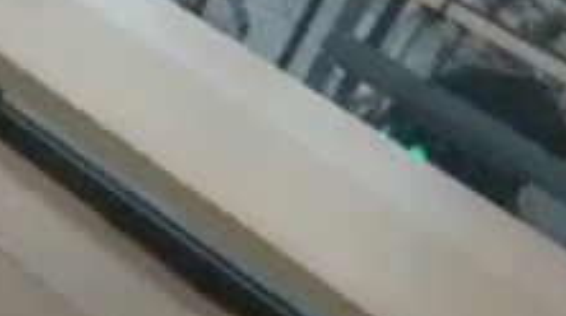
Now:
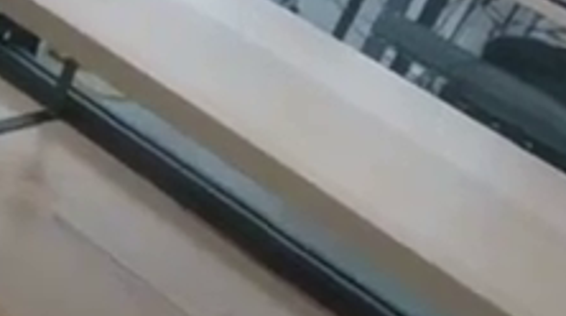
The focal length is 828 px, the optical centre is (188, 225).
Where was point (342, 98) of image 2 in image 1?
[264, 119]
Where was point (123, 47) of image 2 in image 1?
[37, 63]
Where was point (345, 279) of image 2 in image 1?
[272, 298]
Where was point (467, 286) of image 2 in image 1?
[372, 313]
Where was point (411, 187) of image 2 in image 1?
[325, 211]
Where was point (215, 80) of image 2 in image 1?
[131, 98]
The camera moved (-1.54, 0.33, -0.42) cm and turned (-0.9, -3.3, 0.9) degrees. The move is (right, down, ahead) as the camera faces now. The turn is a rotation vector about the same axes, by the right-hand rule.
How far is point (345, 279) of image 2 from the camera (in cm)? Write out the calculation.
In image 1: (272, 298)
Lens distortion: small
Corrected for the turn = (272, 298) rotated by (0.9, 3.3, -0.9) degrees = (321, 284)
Disparity in x = 321 - 345 = -24 px
Pixels from centre = 321 - 188 = 133 px
Depth = (focal length × move right - pixels from centre × move ahead) / disparity = (828 × (-1.54) - 133 × (-0.42)) / (-24) = (-1275.12 - (-55.86)) / (-24) = -1219.26 / (-24) = 50.8 cm
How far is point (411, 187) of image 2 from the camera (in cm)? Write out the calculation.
In image 1: (325, 211)
Lens distortion: small
Corrected for the turn = (325, 211) rotated by (0.9, 3.3, -0.9) degrees = (374, 195)
Disparity in x = 374 - 411 = -37 px
Pixels from centre = 374 - 188 = 186 px
Depth = (focal length × move right - pixels from centre × move ahead) / disparity = (828 × (-1.54) - 186 × (-0.42)) / (-37) = (-1275.12 - (-78.12)) / (-37) = -1197 / (-37) = 32.4 cm
